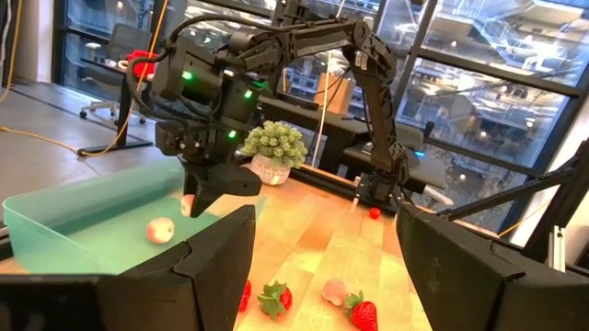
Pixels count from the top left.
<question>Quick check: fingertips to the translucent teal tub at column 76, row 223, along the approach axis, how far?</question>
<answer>222mm.</answer>
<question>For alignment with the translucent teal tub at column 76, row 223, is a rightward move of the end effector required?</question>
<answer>Nope.</answer>
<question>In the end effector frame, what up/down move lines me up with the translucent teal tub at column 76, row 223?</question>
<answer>Down: 133mm.</answer>
